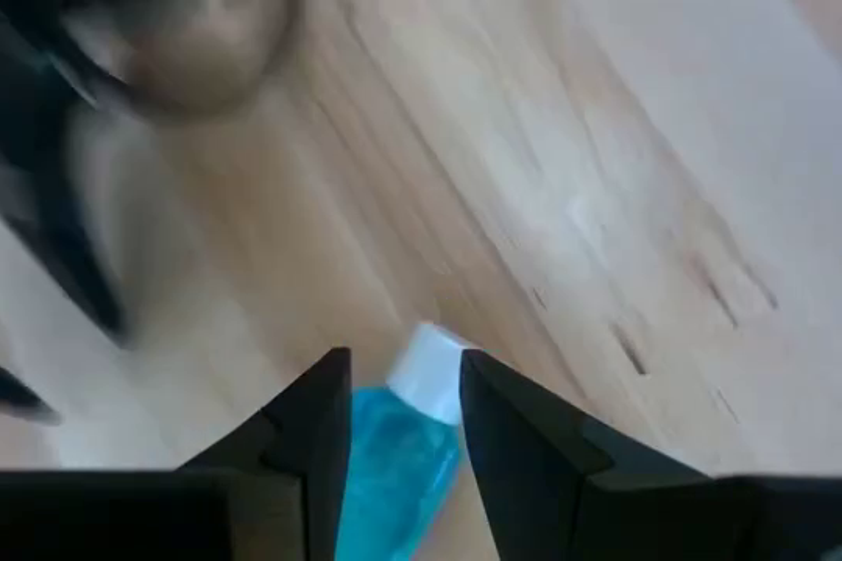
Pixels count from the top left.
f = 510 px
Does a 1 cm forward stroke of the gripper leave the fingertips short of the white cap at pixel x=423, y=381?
Yes.

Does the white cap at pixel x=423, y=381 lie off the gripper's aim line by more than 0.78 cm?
Yes.

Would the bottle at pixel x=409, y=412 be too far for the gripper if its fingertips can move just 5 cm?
No.

